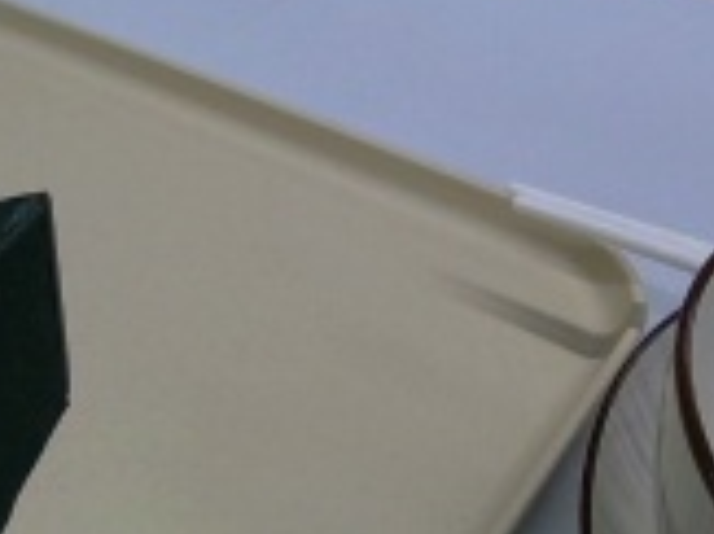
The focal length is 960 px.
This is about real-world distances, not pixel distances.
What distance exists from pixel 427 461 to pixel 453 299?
0.172 ft

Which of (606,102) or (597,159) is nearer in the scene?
(597,159)

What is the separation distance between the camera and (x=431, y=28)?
1.233 ft

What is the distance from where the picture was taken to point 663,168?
0.974 ft

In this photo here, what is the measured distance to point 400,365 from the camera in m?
0.22

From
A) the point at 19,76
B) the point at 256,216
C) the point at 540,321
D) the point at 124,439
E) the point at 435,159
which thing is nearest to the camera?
the point at 124,439

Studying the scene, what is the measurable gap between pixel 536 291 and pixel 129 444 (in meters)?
0.11

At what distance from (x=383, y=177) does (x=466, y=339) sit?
0.07 meters

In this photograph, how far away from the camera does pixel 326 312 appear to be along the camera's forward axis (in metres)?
0.23

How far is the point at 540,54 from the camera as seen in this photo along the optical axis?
359 mm

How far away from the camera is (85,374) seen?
21.6 cm

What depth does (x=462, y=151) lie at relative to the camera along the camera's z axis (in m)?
0.30

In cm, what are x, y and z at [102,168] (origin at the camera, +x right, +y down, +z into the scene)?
(-7.6, -3.0, 28.3)

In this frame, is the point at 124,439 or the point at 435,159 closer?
the point at 124,439

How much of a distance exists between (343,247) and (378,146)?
0.04m

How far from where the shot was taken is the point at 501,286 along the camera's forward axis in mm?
244

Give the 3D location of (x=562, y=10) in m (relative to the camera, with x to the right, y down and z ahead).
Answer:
(0.087, -0.108, 0.393)

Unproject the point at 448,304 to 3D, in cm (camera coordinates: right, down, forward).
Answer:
(2.3, 0.9, 23.9)

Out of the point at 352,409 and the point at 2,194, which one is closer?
the point at 352,409

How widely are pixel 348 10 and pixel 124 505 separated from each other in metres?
0.25

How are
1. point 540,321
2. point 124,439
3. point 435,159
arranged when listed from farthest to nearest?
point 435,159 → point 540,321 → point 124,439

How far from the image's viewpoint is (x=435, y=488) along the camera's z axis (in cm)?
19.4

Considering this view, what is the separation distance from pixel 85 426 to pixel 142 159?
0.11 meters
